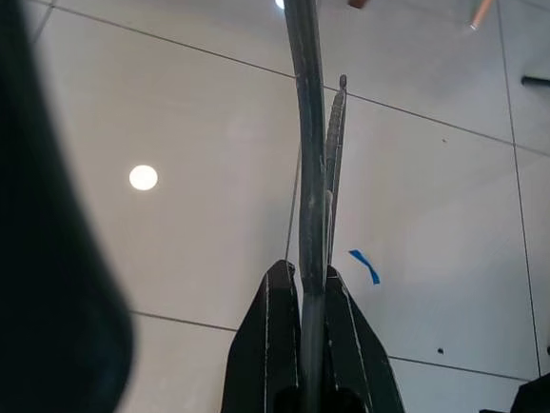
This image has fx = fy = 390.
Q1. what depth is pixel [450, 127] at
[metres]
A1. 1.055

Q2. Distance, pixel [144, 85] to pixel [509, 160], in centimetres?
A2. 97.3

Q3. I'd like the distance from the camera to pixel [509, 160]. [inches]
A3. 42.1

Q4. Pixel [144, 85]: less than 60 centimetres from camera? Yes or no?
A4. No

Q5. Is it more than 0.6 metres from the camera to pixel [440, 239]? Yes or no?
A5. Yes

